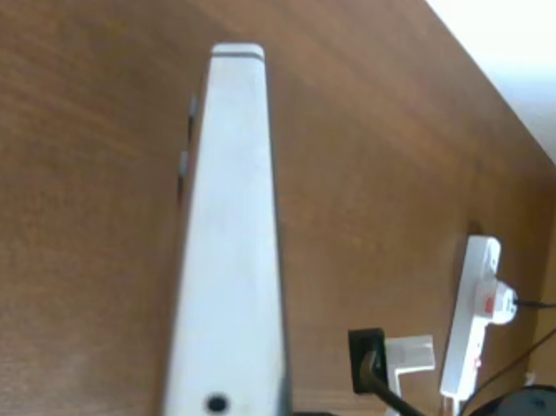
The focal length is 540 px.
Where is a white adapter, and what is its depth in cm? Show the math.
Location: (485, 305)
Opposite edges: (467, 398), (498, 242)
Size in the image = sqrt((498 - 467)**2 + (398 - 242)**2) = 159 px
Physical size ~ 20.5 cm
Depth = focal length * physical size / size in the image = 540 * 20.5 / 159 = 69.6 cm
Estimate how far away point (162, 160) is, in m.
0.318
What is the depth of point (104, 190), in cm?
29.3
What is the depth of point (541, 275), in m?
0.966
